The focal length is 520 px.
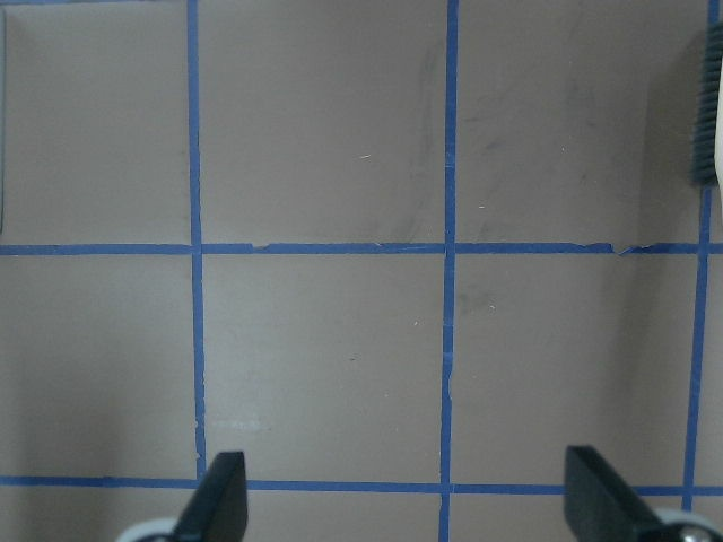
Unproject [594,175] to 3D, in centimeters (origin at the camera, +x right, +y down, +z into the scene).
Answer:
(21.6, -9.1, 48.8)

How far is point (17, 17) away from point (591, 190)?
568 millimetres

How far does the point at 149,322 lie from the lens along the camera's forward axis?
0.518m

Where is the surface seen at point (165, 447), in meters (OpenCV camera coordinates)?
(-0.199, 0.177, 0.529)

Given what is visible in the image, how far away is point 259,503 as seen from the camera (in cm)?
53.0

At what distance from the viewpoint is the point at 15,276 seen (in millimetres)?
519

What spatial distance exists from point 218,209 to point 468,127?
0.249 m

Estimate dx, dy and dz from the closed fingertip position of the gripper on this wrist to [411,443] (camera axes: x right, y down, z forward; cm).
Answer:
(3.6, 11.1, 35.8)

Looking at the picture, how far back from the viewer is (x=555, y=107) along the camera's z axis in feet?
1.589

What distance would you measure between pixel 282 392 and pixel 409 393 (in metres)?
0.125

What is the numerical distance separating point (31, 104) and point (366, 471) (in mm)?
485

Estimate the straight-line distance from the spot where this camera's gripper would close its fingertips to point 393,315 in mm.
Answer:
348

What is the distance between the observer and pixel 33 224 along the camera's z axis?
1.685 feet

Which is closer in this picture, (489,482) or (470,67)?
(470,67)

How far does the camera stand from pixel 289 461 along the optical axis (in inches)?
20.68

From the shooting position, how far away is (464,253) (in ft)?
1.639

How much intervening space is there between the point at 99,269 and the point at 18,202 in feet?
0.337

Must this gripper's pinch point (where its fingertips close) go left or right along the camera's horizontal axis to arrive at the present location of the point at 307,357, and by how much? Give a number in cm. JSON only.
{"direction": "left", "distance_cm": 6.6}

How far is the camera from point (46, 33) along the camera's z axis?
49.7cm

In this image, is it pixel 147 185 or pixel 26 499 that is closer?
pixel 147 185

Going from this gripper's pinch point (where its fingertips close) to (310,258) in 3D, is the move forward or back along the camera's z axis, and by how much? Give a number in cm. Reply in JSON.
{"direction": "forward", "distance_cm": 34.6}

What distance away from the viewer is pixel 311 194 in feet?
1.642

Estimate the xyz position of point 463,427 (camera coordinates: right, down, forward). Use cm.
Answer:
(9.9, 15.2, 51.5)

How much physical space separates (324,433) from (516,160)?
0.322 m
